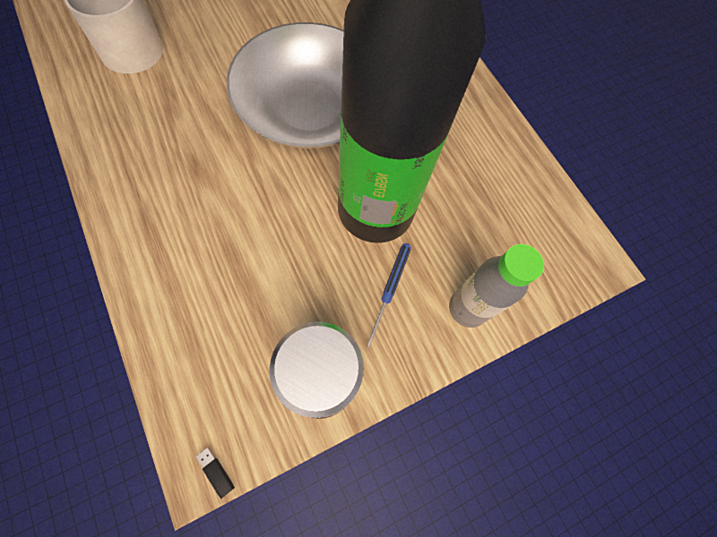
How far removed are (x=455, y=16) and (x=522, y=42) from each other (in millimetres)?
1460

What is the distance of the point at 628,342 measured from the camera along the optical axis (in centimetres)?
107.4

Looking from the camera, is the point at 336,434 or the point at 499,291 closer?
the point at 499,291

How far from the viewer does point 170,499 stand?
1.176 ft

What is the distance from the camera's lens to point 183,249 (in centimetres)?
43.9

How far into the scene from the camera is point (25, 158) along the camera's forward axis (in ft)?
3.76

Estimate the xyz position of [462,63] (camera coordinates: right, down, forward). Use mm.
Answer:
(61, -119, 241)

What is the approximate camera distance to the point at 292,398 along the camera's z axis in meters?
0.28

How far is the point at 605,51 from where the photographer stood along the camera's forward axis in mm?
1437

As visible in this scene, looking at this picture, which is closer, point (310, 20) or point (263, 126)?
point (263, 126)

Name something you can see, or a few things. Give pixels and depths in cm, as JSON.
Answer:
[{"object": "bottle", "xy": [496, 285], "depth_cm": 33.2}, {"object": "can", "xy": [316, 370], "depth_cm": 28.6}, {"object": "plug", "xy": [215, 473], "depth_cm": 36.0}, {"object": "screwdriver", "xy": [392, 283], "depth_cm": 43.0}]

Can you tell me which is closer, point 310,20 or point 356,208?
point 356,208

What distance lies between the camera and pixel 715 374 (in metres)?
1.06

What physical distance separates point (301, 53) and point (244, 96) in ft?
0.33

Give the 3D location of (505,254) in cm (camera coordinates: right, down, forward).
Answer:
(11.2, -1.1, 31.3)

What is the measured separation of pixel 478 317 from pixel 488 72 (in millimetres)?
356

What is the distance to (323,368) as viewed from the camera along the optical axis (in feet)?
0.94

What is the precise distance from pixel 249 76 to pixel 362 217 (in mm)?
242
